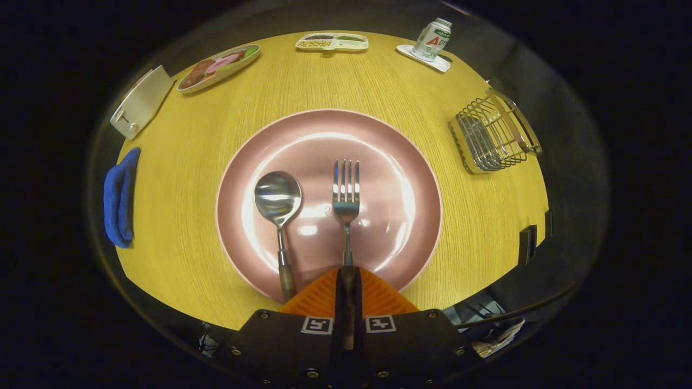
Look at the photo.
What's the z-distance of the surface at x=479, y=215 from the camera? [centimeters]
18.0 centimeters.
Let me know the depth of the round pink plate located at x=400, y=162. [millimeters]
164 millimeters.
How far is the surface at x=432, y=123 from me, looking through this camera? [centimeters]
20.4 centimeters.
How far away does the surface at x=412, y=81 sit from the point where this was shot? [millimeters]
228 millimeters.
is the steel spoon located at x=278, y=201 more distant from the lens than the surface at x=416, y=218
No.
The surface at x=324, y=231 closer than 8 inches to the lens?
Yes.
